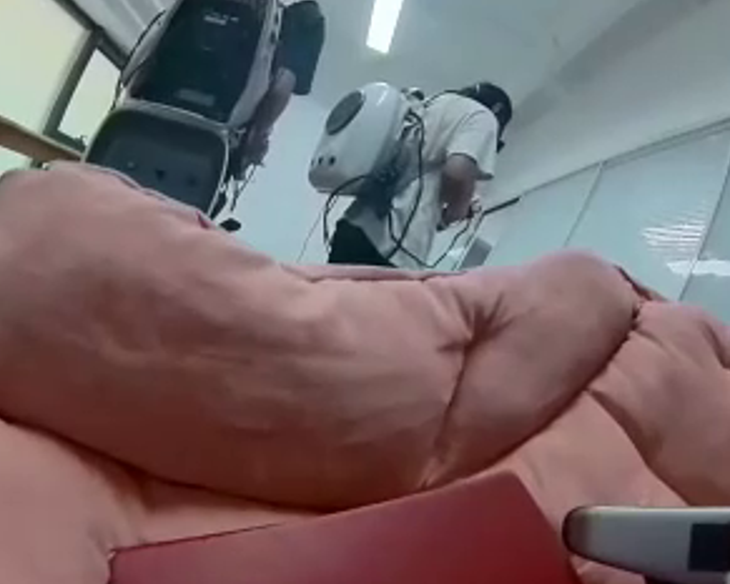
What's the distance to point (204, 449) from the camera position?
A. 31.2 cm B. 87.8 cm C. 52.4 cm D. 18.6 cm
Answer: D
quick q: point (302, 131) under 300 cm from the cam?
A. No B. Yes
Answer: A
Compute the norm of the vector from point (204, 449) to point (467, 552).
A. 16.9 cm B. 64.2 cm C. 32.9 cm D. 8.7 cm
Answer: A
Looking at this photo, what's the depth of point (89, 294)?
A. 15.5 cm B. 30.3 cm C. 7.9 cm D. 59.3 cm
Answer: A
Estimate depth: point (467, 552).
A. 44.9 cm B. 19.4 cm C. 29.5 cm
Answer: B
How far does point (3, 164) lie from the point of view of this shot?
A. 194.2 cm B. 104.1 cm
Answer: A
